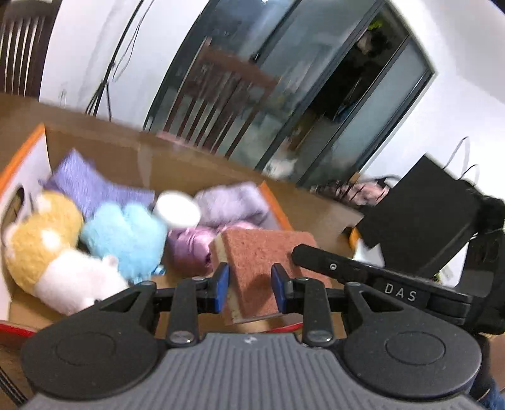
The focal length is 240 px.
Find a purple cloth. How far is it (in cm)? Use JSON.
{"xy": [223, 205], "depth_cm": 32.1}
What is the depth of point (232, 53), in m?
1.560
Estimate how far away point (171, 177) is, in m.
0.311
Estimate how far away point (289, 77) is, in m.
1.809
